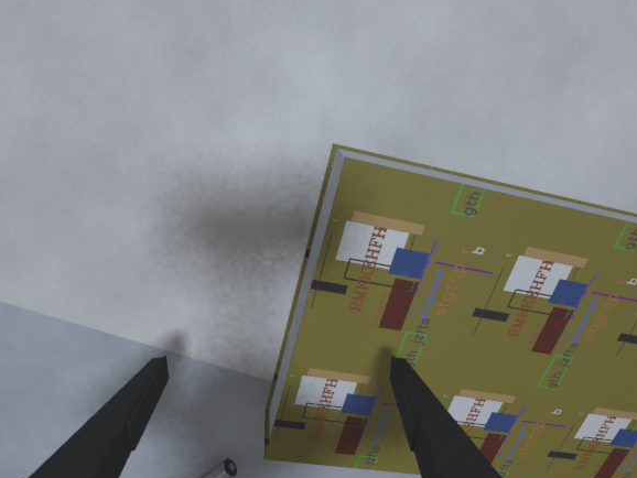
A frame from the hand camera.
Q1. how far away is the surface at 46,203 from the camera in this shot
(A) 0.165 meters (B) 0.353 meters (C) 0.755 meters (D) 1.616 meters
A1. (A)

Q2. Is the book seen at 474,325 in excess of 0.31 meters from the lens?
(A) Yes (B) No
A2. (B)

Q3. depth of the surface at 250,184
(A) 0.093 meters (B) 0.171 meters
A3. (B)

